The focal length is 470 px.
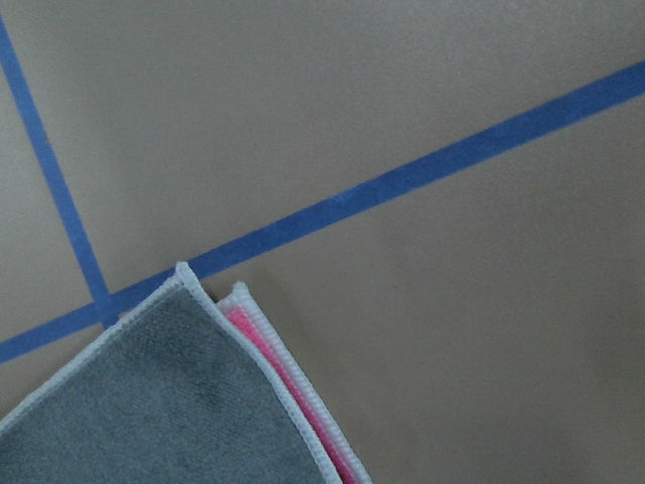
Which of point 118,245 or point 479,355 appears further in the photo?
point 118,245

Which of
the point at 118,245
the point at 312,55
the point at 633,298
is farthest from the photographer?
the point at 118,245

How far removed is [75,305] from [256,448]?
10.7 centimetres

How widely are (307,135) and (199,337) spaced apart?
0.094m

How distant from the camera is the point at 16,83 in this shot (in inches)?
8.40

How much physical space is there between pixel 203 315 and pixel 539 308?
130mm

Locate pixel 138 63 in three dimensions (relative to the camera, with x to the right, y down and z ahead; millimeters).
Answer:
(-78, -75, 196)

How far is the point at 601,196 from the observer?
15.6cm

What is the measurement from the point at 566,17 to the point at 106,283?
210 mm

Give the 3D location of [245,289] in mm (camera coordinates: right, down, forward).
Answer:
(-32, 20, 192)

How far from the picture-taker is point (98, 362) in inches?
8.18

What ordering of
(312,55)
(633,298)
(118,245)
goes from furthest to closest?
1. (118,245)
2. (312,55)
3. (633,298)

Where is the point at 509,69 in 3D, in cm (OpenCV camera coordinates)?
(6.4, -5.9, 16.0)

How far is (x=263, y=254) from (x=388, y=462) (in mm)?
96

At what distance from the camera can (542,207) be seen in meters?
0.161

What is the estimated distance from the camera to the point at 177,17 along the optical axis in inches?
7.47

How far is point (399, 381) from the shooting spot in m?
0.180

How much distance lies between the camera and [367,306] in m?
0.180

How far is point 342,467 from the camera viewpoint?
18.5 cm

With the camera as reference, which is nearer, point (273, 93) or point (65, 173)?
point (273, 93)

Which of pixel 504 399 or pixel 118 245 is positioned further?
pixel 118 245

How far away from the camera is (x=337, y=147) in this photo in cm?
17.8

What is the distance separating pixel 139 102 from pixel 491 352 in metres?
0.174
